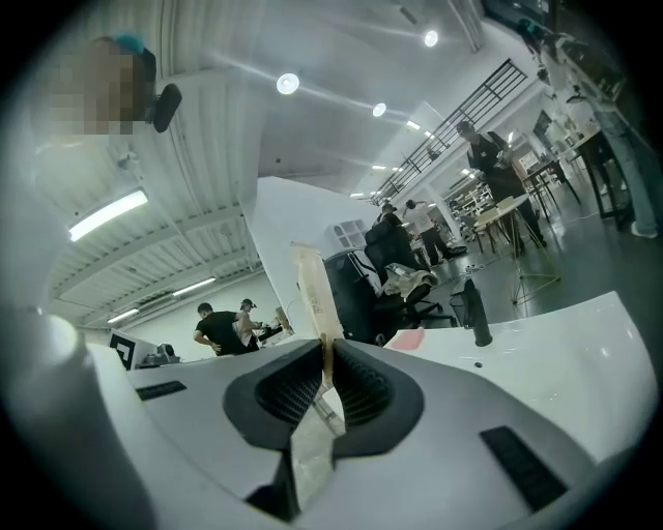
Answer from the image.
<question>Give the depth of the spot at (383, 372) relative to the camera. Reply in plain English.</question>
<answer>In this image, the depth of the spot at (383, 372) is roughly 6.7 cm.</answer>
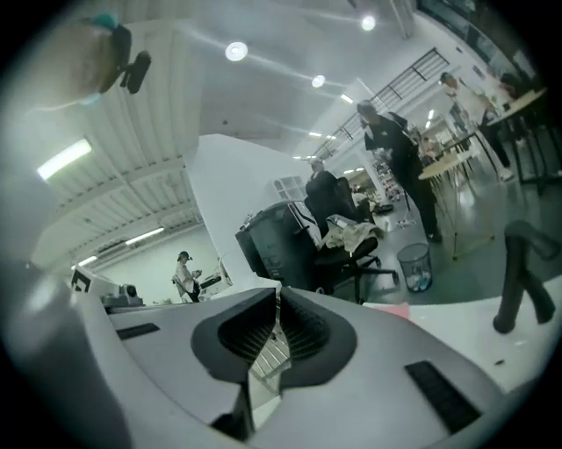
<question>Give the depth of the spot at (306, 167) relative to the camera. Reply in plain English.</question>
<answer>In this image, the depth of the spot at (306, 167) is roughly 387.2 cm.</answer>
